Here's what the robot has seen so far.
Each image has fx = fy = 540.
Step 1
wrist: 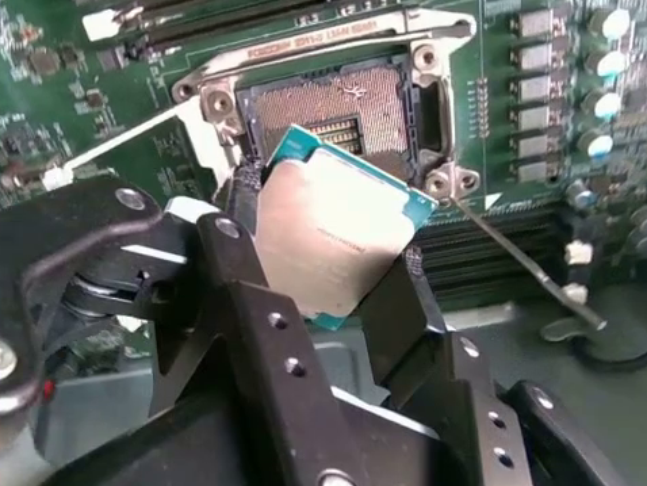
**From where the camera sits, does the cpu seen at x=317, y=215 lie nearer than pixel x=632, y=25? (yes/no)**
yes

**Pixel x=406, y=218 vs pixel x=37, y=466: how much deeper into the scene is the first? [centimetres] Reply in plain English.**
Around 8.7 centimeters, I think.

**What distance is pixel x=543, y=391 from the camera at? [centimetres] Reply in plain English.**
It's 11.8 centimeters away.

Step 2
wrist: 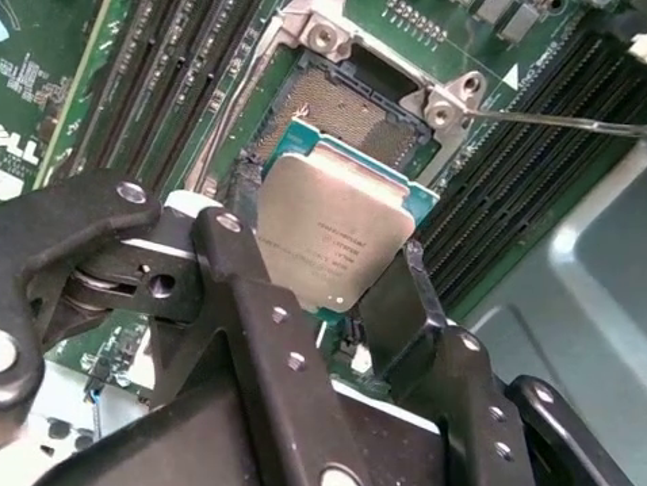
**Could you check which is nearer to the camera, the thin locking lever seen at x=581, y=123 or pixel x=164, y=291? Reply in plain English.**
That would be pixel x=164, y=291.

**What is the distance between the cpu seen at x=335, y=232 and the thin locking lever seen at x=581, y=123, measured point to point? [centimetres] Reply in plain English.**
Around 6.7 centimeters.

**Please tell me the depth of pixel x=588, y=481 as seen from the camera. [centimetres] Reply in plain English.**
9.8 centimeters.

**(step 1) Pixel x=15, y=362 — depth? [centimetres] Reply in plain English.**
About 5.8 centimeters.

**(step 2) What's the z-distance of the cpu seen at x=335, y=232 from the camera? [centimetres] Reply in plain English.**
14.5 centimeters, roughly.

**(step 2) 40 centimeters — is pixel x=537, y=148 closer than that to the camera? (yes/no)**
yes

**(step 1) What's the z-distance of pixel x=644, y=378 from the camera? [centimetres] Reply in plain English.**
Close to 20.1 centimeters.

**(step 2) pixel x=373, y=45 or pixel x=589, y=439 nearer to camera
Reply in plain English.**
Pixel x=589, y=439, I think.

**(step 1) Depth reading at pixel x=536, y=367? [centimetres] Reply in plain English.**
The depth is 21.6 centimeters.

